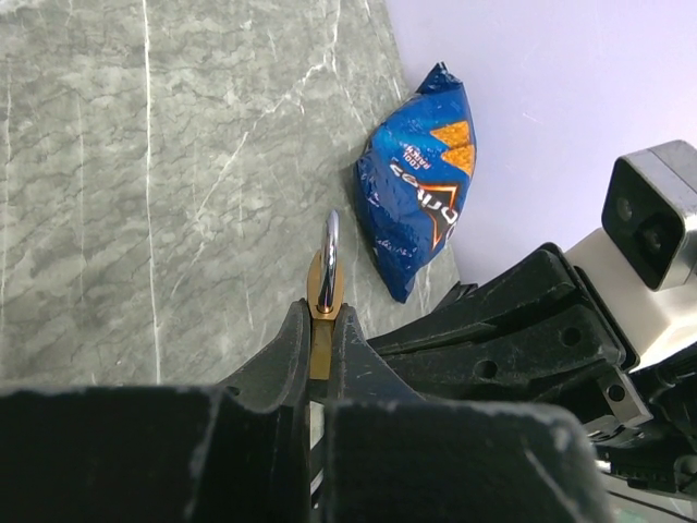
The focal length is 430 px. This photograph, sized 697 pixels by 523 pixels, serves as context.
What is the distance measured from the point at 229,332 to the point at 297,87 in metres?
0.244

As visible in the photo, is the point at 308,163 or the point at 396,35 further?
the point at 396,35

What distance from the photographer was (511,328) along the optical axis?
176mm

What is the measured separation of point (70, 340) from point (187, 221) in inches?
4.12

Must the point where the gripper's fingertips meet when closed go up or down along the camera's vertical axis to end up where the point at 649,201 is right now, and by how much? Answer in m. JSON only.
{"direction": "up", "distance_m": 0.040}

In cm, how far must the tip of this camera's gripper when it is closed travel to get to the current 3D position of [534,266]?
9.0

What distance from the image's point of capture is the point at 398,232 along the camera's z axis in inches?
17.76

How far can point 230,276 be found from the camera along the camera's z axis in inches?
12.46

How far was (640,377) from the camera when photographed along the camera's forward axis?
197 mm

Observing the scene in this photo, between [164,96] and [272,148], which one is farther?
[272,148]

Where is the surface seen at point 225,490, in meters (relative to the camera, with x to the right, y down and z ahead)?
(-0.012, 0.022, 0.041)

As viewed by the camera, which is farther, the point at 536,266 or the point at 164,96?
the point at 164,96

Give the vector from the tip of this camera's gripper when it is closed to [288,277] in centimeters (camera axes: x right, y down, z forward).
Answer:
(-4.4, -0.7, 21.6)

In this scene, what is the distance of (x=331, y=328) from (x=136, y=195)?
202 millimetres

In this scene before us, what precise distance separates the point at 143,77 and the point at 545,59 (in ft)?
1.617

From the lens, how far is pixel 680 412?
0.620ft

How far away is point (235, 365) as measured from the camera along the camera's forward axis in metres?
0.310

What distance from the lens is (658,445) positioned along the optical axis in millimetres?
214

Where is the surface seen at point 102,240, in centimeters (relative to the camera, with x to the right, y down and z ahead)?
(-14.2, -1.4, 24.7)

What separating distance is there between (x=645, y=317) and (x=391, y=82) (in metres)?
0.494

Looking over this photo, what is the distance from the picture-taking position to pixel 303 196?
395 mm

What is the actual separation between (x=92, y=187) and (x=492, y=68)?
53.2 centimetres

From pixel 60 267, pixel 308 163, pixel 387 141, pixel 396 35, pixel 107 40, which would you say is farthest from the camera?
pixel 396 35

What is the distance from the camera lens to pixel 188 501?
0.103 ft

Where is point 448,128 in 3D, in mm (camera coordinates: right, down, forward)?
(128, -173, 540)

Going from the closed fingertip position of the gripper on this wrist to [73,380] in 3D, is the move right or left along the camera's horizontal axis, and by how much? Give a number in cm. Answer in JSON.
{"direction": "left", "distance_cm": 14.0}

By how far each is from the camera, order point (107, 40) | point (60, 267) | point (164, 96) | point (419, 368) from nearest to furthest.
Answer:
1. point (419, 368)
2. point (60, 267)
3. point (107, 40)
4. point (164, 96)
